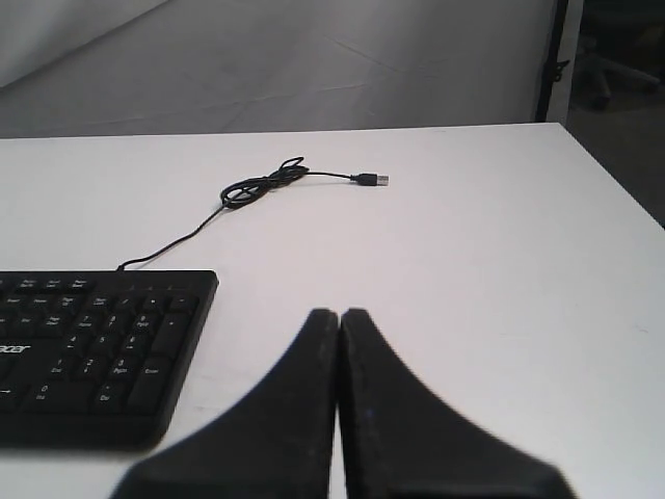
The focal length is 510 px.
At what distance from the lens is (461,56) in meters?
0.968

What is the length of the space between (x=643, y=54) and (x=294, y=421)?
10.037ft

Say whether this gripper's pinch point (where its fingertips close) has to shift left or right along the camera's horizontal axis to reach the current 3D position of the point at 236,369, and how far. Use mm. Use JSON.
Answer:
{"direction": "left", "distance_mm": 61}

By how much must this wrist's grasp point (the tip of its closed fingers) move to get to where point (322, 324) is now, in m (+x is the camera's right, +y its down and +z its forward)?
(-0.003, -0.014, -0.015)

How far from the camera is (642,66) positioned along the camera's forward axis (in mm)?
2577

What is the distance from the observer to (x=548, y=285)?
1.249ft

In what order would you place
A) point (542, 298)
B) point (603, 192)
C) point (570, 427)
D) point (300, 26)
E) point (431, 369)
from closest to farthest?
point (570, 427) < point (431, 369) < point (542, 298) < point (603, 192) < point (300, 26)

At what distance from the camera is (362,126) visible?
1.047 metres

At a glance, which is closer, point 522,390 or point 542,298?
point 522,390

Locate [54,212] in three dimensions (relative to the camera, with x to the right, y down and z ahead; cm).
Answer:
(-26.6, -1.6, 49.7)

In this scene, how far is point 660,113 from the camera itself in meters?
2.446

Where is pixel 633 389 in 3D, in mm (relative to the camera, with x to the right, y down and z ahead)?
(175, 93, 301)

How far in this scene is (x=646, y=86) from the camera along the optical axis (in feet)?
8.568

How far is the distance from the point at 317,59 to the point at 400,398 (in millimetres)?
974

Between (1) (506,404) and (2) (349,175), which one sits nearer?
(1) (506,404)

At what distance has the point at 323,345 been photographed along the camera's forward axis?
96 millimetres

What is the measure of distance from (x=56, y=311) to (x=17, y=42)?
0.881 metres

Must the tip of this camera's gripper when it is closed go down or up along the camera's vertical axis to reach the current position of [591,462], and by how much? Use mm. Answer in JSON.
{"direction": "down", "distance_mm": 85}

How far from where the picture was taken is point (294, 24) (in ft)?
3.135

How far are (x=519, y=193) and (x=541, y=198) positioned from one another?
0.021m

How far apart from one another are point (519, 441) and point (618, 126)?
8.084 ft

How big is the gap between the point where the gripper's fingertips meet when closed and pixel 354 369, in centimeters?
3.4

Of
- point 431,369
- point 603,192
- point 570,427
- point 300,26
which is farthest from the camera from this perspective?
point 300,26

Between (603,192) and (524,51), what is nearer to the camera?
(603,192)

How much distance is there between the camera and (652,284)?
1.239 feet

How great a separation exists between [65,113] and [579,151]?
98.1 centimetres

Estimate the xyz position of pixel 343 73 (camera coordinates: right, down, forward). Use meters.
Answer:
(0.023, -0.302, 0.995)
